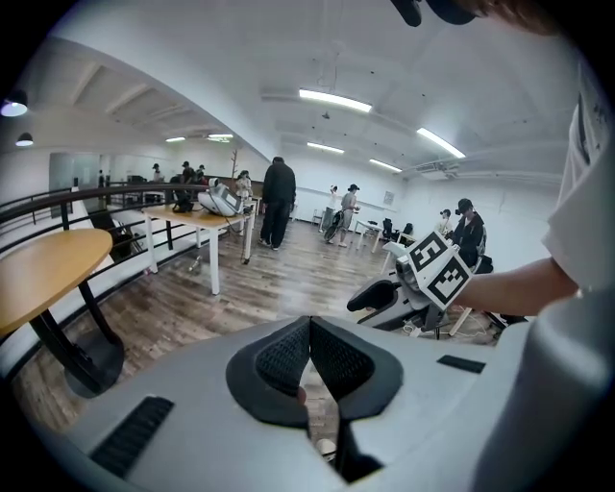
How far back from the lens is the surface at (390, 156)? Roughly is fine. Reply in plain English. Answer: The surface at (390, 156) is at a depth of 432 centimetres.
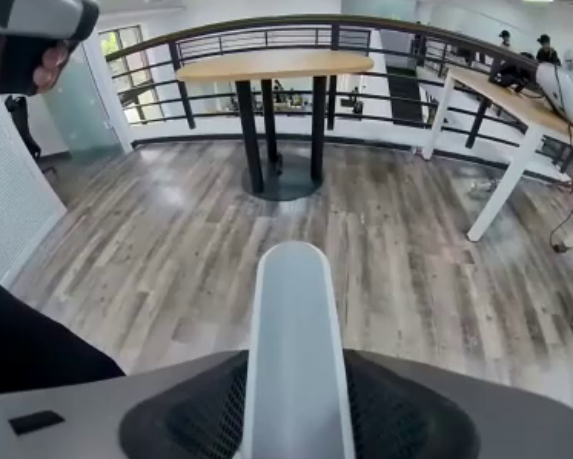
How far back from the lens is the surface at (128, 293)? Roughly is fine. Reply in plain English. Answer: The surface at (128, 293) is at a depth of 100 centimetres.
